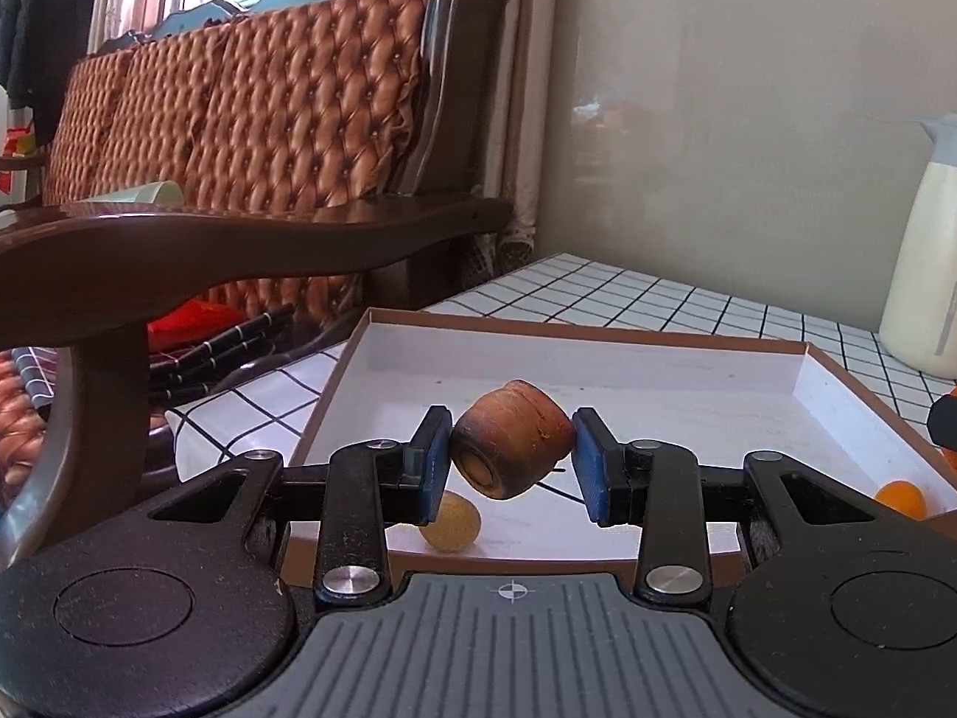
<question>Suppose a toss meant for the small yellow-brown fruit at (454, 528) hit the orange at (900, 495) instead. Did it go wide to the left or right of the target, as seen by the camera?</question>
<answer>Right.</answer>
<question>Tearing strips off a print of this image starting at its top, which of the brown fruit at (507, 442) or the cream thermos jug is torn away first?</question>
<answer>The cream thermos jug.</answer>
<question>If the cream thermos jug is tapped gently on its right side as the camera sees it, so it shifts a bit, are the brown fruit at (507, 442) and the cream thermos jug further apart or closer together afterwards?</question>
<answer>Closer together.</answer>
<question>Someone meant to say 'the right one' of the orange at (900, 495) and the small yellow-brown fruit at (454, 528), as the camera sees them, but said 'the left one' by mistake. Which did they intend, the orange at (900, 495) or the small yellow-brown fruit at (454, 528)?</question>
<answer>The orange.</answer>
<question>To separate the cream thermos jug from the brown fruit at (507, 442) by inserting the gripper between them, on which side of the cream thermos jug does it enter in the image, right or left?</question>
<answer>Left.</answer>
